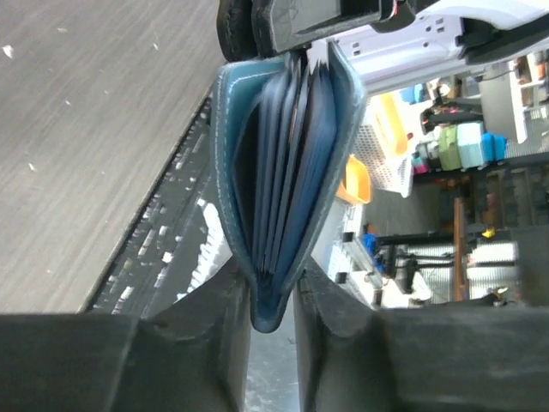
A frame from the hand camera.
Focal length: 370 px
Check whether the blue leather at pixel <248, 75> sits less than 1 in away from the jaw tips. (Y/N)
N.
